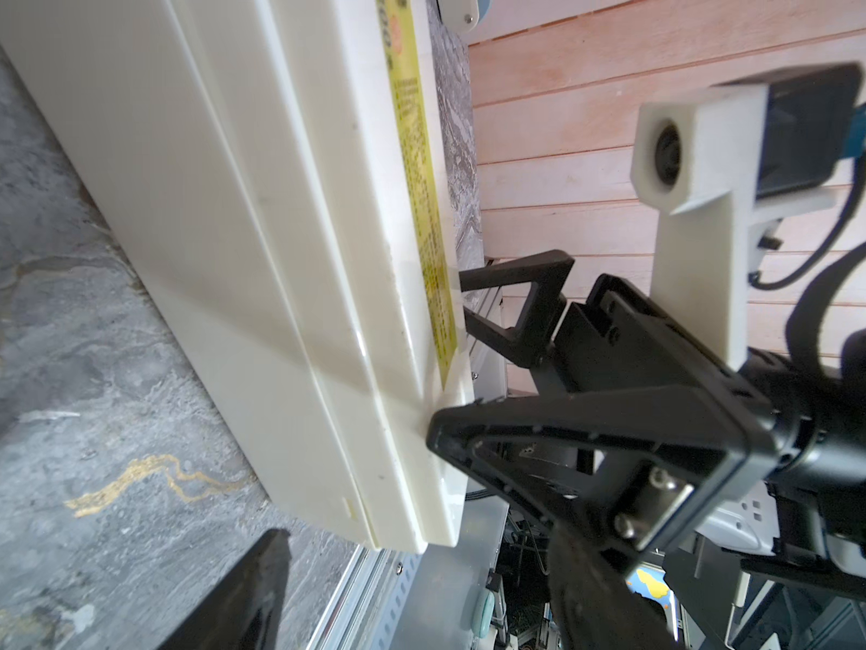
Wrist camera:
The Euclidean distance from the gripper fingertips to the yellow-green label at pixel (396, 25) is 12.3 cm.
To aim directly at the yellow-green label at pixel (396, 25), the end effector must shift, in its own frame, up.
